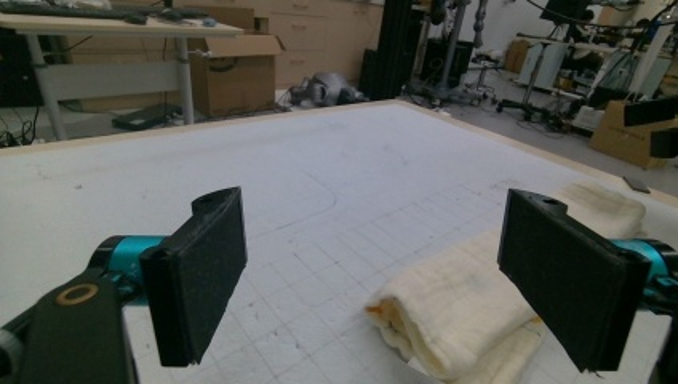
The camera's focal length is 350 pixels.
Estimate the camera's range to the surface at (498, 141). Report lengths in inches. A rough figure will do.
Along the camera's viewing axis, the surface at (498, 141) is 21 in out.
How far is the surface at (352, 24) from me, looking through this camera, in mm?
From the lens, the surface at (352, 24) is about 3116 mm away.
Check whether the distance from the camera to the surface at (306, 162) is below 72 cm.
Yes
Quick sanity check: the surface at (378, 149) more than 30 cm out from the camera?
Yes
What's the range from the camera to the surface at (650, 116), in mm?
The surface at (650, 116) is at a depth of 343 mm.
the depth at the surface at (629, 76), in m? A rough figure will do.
The surface at (629, 76) lies at roughly 2.94 m from the camera.
